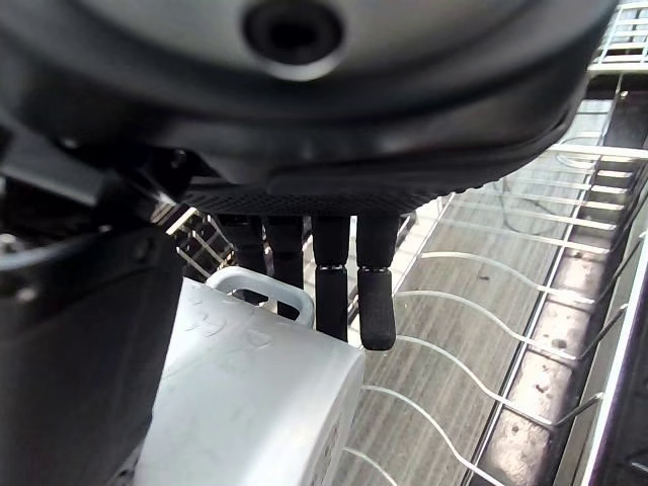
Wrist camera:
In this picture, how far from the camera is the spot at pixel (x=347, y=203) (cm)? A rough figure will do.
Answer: 9 centimetres.
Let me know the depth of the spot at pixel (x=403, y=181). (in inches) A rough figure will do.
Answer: 3 inches.
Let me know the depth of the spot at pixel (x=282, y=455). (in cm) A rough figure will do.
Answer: 8 centimetres.
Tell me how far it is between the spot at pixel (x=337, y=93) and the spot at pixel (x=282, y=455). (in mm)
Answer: 87 millimetres.
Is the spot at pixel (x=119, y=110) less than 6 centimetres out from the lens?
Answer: Yes.
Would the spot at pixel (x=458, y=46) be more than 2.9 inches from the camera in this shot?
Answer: No.
